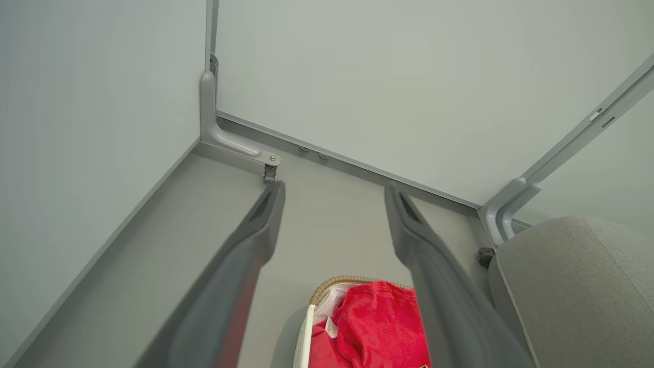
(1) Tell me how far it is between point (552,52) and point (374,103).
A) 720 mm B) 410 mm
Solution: B)
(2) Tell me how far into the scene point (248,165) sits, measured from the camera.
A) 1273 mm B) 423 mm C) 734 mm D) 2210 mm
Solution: C)
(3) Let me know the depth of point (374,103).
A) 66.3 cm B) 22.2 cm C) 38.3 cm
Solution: A)
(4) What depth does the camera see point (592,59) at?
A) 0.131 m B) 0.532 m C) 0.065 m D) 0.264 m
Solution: B)
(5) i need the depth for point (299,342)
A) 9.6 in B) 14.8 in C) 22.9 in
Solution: B)
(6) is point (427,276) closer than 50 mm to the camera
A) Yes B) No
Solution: B)
